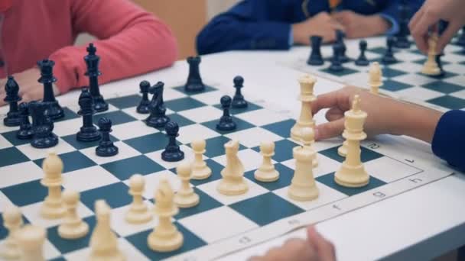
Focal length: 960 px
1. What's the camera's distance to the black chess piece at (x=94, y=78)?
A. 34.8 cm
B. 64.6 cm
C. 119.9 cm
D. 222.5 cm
C. 119.9 cm
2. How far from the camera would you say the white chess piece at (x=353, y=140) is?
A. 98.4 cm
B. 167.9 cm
A. 98.4 cm
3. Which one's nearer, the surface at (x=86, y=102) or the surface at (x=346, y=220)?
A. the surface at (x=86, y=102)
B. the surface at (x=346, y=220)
B. the surface at (x=346, y=220)
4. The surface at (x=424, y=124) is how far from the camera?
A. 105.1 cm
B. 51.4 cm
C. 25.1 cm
A. 105.1 cm
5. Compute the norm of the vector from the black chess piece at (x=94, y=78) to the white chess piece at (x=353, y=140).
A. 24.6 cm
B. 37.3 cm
B. 37.3 cm
